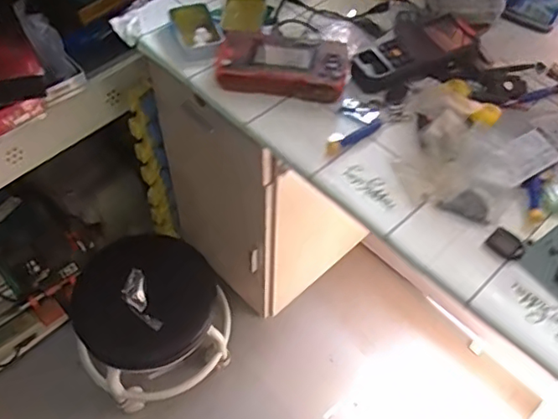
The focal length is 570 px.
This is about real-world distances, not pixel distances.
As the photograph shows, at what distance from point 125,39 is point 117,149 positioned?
487 mm

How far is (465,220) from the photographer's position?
0.647 metres

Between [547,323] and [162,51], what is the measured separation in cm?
62.1

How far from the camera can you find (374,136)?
721 millimetres

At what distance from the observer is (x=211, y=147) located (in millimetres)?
1128

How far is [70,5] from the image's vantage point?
994 mm

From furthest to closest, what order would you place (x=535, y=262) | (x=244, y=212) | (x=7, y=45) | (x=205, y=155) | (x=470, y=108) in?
(x=244, y=212) > (x=205, y=155) > (x=7, y=45) > (x=470, y=108) > (x=535, y=262)

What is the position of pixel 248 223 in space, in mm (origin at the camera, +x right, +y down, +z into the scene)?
(-69, 31, 1273)

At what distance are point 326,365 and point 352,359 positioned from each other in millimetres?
61

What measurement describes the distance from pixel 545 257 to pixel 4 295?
3.429 feet

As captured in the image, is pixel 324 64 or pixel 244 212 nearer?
pixel 324 64

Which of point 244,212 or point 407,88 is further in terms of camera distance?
point 244,212

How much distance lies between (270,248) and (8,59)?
0.525 metres

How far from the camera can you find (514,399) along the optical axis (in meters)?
1.216

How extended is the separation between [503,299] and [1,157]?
0.768 metres

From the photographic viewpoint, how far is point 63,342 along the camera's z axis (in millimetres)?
1260

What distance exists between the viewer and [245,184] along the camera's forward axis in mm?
1207

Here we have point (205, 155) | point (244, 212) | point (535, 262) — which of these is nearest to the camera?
point (535, 262)

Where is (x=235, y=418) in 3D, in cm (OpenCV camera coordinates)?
(-9.4, 45.7, 123.6)

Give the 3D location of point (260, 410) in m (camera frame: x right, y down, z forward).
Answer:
(-0.042, 0.442, 1.248)

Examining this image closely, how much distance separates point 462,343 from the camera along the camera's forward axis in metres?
1.307

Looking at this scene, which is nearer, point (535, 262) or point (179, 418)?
point (535, 262)

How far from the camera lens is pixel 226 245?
4.290 ft
